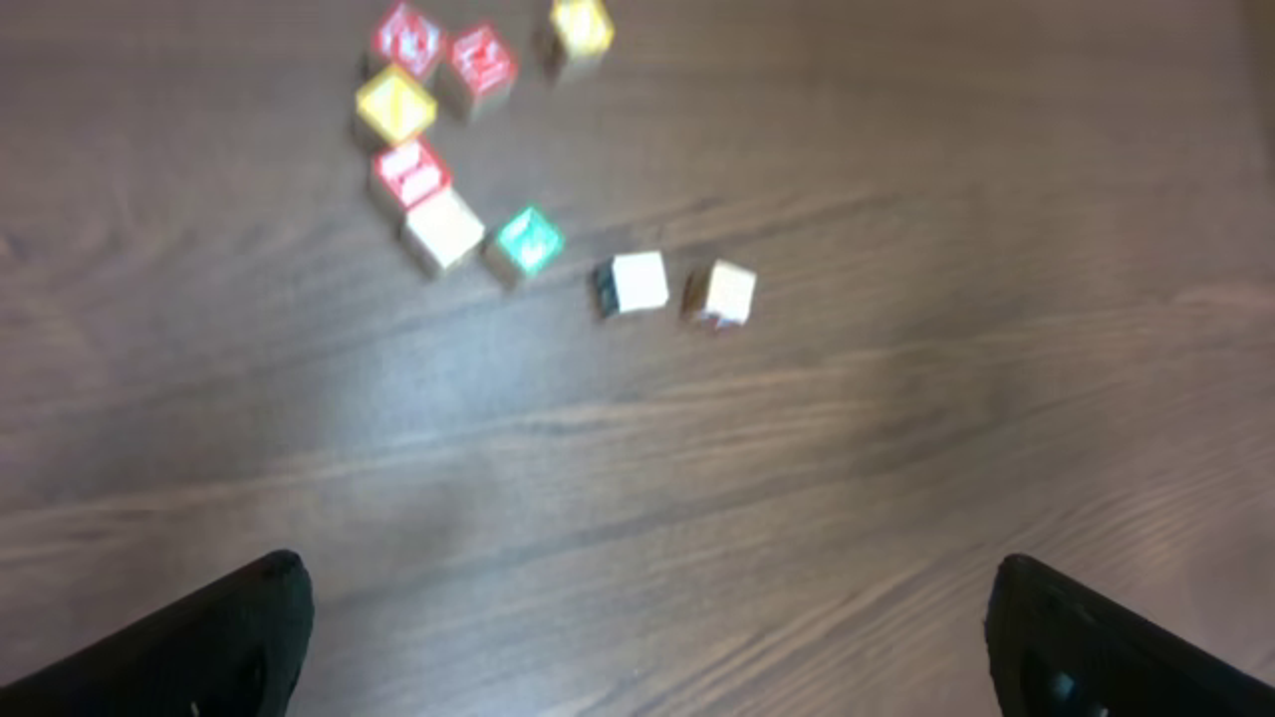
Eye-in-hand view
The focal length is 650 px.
**Question:** How wide do my fingers need to spread to hold the green block @ (528, 239)? Reply in plain English.
**Answer:** Maybe 3.0 centimetres.

**Question:** Please tell me the depth of the red-and-white block @ (409, 38) as seen from the camera. Reply in plain English.
**Answer:** Depth: 33.5 centimetres.

**Question:** How far does the camera sit from the green block @ (528, 239)? Reply in plain English.
**Answer:** 35.1 centimetres, roughly.

